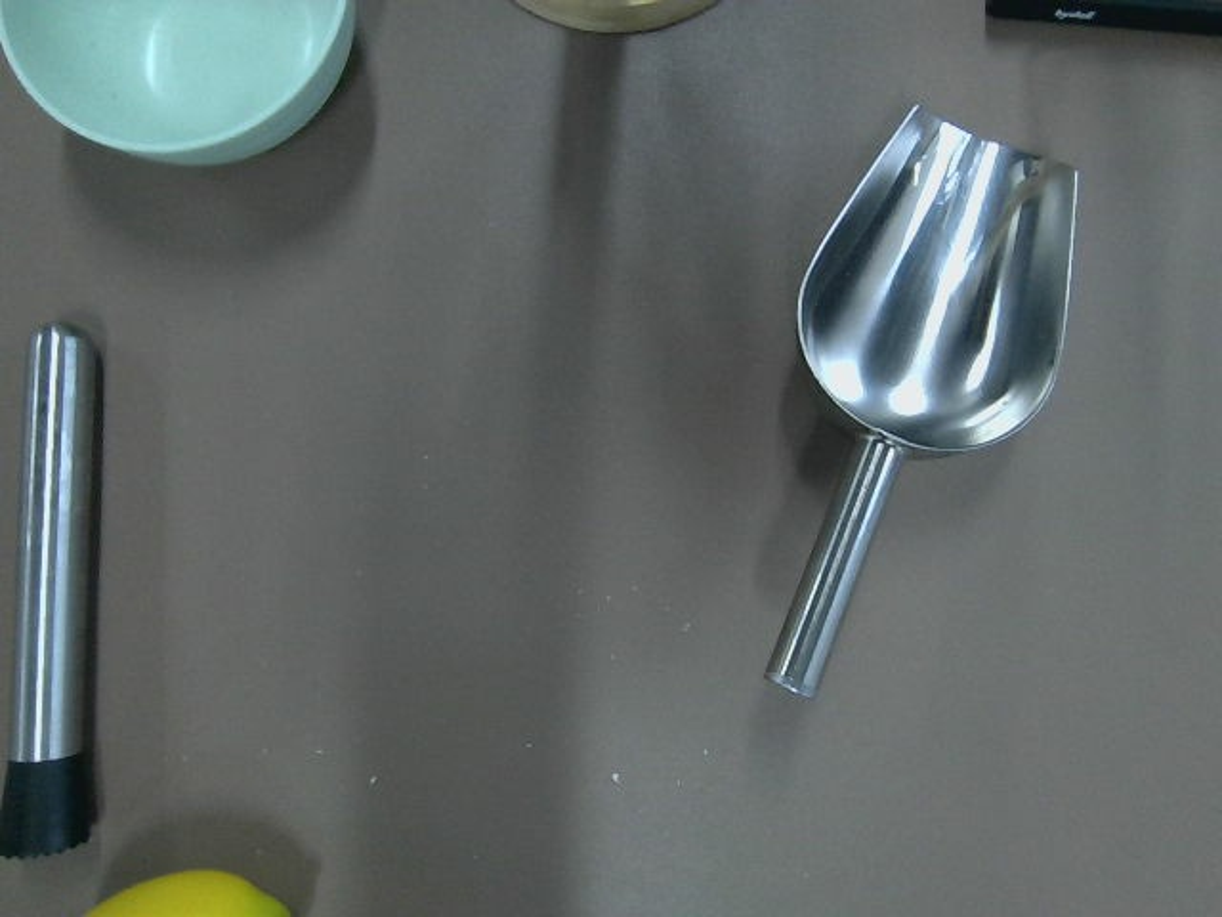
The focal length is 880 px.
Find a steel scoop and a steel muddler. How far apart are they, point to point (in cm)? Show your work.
Steel scoop: pixel (915, 344), depth ~ 33.7 cm
Steel muddler: pixel (52, 575), depth ~ 35.1 cm
Difference across the image ~ 35.2 cm
Depth difference = 35.1 - 33.7 = 1.4 cm
Straight-line distance = sqrt(difference across the image**2 + depth difference**2) = sqrt(35.2**2 + 1.4**2) = 35.2 cm
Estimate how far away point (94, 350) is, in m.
0.371
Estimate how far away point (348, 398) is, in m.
0.366
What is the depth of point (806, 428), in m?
0.359
